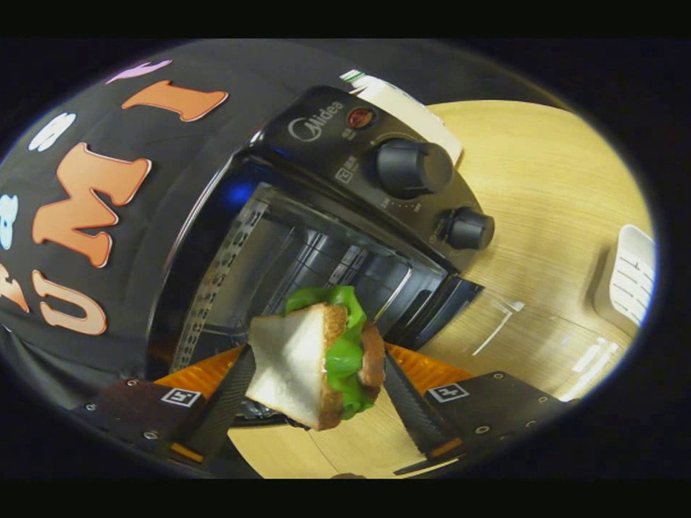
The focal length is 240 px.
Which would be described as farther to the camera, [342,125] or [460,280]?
[460,280]

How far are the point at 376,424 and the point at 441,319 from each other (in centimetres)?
13.1

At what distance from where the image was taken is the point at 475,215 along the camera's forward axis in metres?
0.123

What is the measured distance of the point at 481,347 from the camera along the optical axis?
14.2 cm

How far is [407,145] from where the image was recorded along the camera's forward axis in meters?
0.090

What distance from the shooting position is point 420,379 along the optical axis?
3.76 inches

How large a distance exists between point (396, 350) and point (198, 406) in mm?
116

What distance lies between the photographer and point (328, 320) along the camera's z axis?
0.127 metres

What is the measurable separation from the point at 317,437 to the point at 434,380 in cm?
21.2

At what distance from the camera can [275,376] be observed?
14.0cm

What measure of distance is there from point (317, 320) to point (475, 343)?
4.78 inches

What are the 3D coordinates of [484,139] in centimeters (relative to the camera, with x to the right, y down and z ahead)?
(16.6, -15.6, 19.9)

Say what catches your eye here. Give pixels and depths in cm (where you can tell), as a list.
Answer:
- light wooden table (551, 216)
- black toaster oven (349, 186): 9.6 cm

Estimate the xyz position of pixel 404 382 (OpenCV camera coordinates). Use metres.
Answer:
(0.030, 0.066, 0.095)

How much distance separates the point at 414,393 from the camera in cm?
8.3

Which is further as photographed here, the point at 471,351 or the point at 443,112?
the point at 443,112

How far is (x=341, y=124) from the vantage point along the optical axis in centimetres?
8.3

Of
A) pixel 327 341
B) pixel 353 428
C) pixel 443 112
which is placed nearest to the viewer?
pixel 327 341
